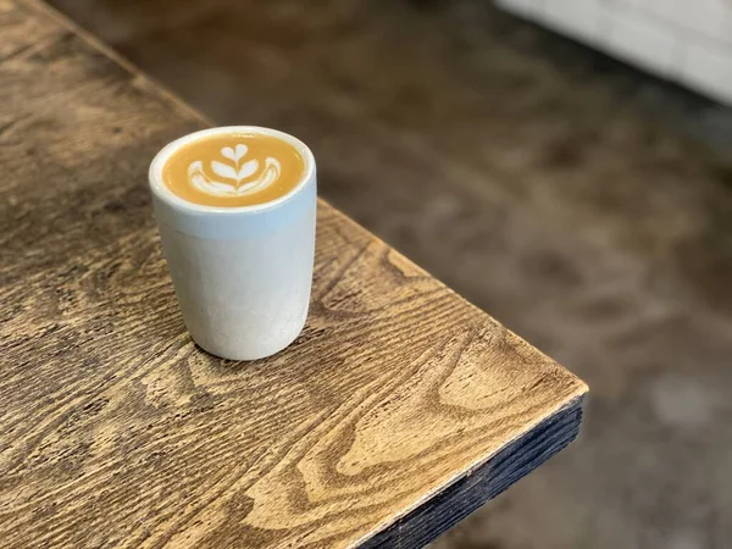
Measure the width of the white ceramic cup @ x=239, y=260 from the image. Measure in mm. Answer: 70 millimetres
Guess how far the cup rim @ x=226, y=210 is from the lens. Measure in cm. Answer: 59.1 centimetres
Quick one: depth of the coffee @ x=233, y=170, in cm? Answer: 62.0 centimetres
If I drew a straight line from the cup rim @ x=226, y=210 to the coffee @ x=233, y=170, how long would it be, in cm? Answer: 3.6 centimetres
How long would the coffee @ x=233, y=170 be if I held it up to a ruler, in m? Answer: 0.069 metres
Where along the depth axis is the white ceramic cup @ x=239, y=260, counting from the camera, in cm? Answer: 60.8 centimetres
